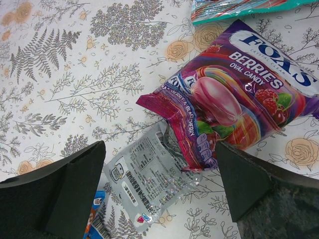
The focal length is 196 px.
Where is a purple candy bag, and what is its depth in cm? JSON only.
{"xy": [234, 99], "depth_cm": 16.4}
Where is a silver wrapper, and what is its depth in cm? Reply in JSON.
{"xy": [147, 176], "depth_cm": 21.4}
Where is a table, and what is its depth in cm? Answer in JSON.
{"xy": [60, 75], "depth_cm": 30.6}
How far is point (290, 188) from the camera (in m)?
0.063
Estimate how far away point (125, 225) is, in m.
0.224
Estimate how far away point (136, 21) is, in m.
0.278
